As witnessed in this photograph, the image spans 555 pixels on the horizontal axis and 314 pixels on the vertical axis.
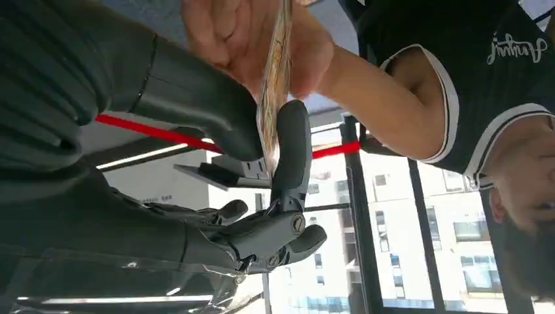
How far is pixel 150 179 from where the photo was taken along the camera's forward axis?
115.69 inches

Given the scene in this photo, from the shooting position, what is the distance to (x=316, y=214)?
3.50 metres

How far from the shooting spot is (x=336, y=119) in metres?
3.52

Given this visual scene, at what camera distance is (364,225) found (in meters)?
3.15

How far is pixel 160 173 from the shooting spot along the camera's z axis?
2932 millimetres

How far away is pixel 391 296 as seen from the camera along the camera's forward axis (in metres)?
2.97
